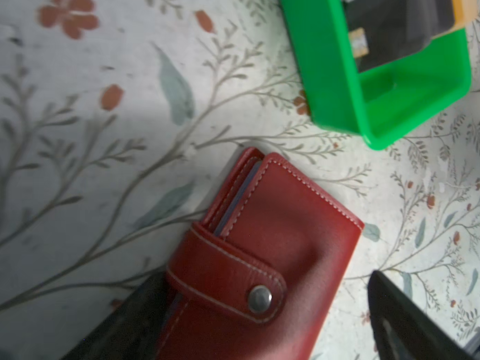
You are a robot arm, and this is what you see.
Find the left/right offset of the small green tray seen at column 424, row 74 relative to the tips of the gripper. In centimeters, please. Looks like 10.1 centimetres to the right.
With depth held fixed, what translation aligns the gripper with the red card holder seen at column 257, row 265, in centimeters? Correction is 0.3 centimetres to the left and 0.6 centimetres up.
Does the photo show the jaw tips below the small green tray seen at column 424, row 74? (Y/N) Y.
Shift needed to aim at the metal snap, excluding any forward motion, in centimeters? 0.2 centimetres to the left and 0.3 centimetres down in the gripper frame.
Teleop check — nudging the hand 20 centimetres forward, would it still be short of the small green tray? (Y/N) N.
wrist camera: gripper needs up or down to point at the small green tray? Move up in the image.
